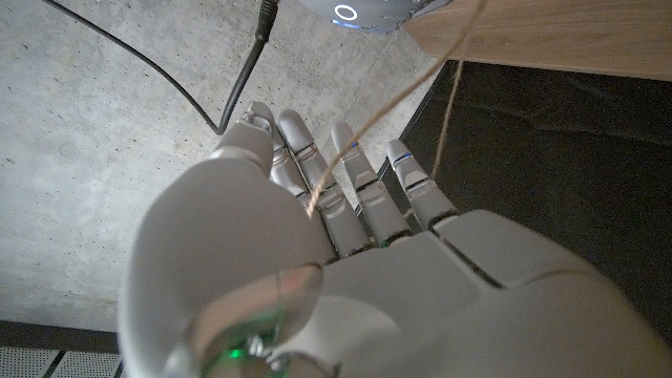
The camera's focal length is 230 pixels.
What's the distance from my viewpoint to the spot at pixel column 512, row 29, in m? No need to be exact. Depth: 0.45 meters.
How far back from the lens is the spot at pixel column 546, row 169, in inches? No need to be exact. I'd say 17 inches.
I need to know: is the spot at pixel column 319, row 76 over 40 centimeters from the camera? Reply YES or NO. YES
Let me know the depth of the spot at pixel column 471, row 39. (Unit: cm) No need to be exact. It's about 56 centimeters away.
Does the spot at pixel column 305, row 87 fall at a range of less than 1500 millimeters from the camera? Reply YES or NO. YES
